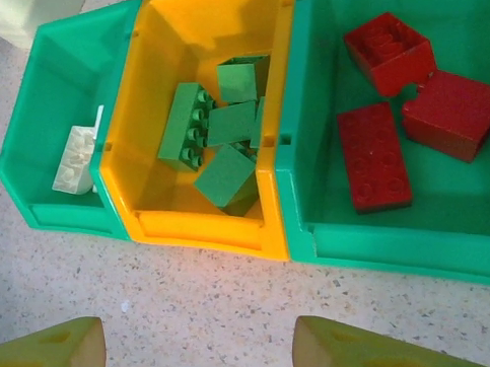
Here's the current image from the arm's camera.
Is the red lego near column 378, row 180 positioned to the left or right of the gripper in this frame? right
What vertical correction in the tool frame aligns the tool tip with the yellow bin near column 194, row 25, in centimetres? up by 5.0cm
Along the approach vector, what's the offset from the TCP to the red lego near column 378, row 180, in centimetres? 14.1cm
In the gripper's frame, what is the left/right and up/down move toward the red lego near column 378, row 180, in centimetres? right by 10.6cm, down by 2.5cm
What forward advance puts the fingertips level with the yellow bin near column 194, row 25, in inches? 10.5in
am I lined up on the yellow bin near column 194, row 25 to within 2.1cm nope
